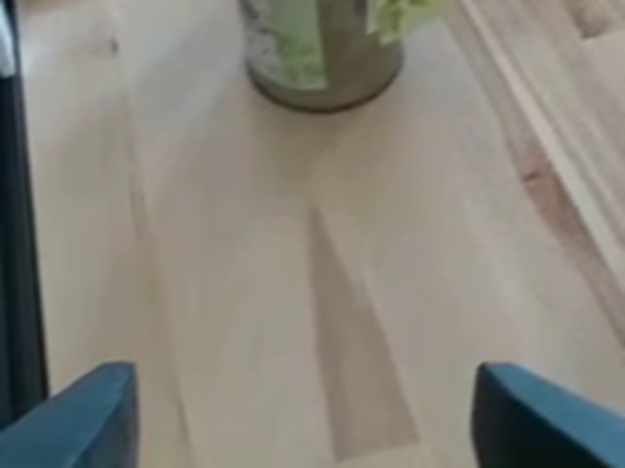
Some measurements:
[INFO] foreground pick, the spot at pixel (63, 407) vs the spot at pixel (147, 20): spot at pixel (63, 407)
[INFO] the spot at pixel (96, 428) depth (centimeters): 8
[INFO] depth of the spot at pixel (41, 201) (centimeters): 40
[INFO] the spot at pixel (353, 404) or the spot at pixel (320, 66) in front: spot at pixel (353, 404)
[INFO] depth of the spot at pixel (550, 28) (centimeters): 44
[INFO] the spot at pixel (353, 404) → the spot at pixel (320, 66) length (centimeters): 15
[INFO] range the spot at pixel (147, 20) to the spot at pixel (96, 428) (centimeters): 41
